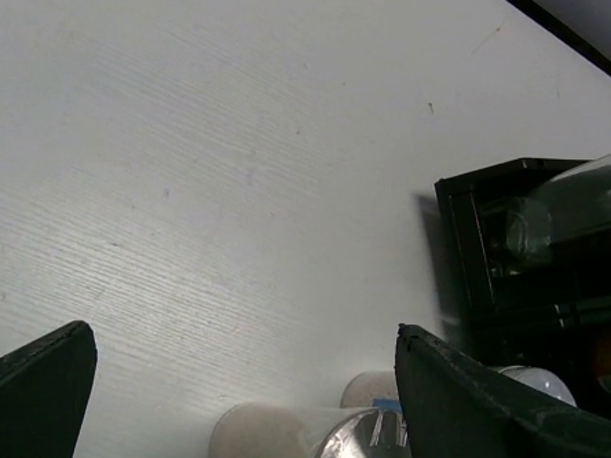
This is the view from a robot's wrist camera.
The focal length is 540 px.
does point (135, 387) sit closer to the lens than point (280, 330) does
Write 1 for yes and 0 for no.
1
Distance from camera: which is greater, point (366, 323) or point (547, 454)?
Point (366, 323)
Point (244, 447) closer than 44 cm to the lens? Write 1 for yes and 0 for no.
1
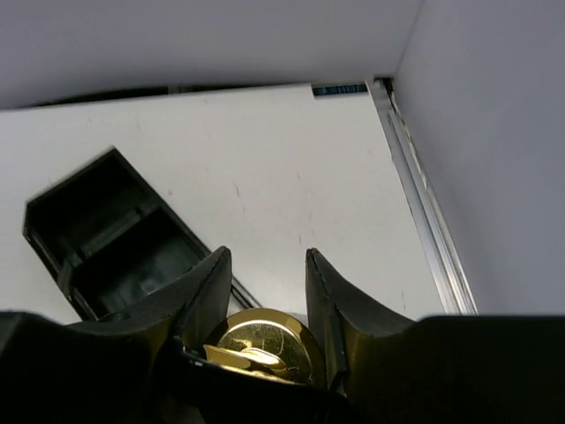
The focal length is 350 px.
does point (390, 26) sit closer to the lens than point (477, 117) does
Write 1 for yes and 0 for no.
0
Distance from camera: which is greater, point (243, 300) or point (23, 105)?
Point (23, 105)
Point (154, 62) closer than 30 cm to the lens? Write 1 for yes and 0 for no.
0
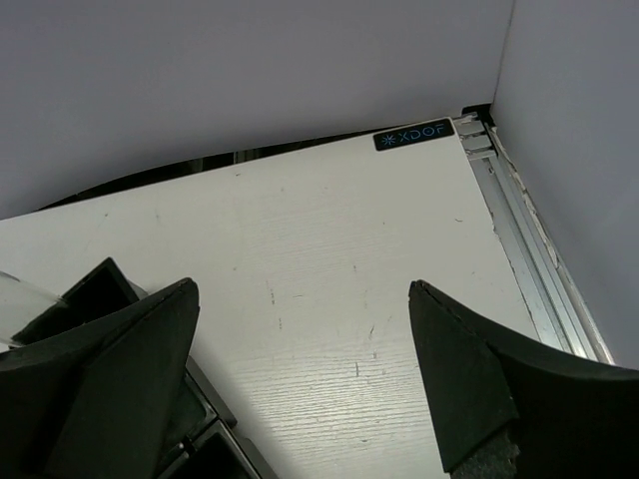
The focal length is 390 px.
does point (497, 405) sit closer to the lens than point (596, 42) does
Write 1 for yes and 0 for no.
1
Distance from camera: which is greater, point (485, 33) or point (89, 459)?
Point (485, 33)
Point (340, 221) closer than 120 cm to the lens? Write 1 for yes and 0 for no.
1
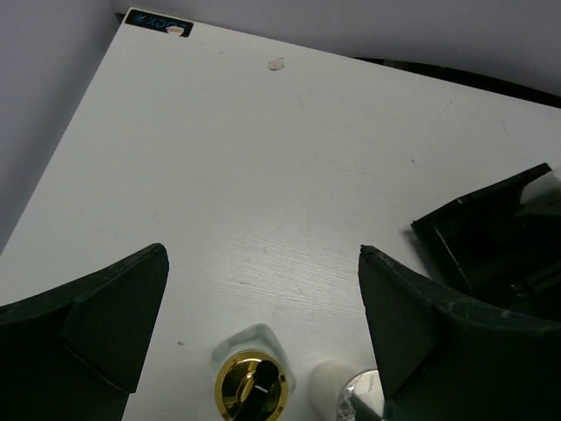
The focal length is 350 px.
does point (243, 147) sit closer to the lens than point (465, 405) does
Write 1 for yes and 0 for no.
0
Distance from camera: which is greater, point (42, 143) or point (213, 367)?
Point (42, 143)
Point (283, 327) closer than 60 cm to the lens? Write 1 for yes and 0 for no.
1
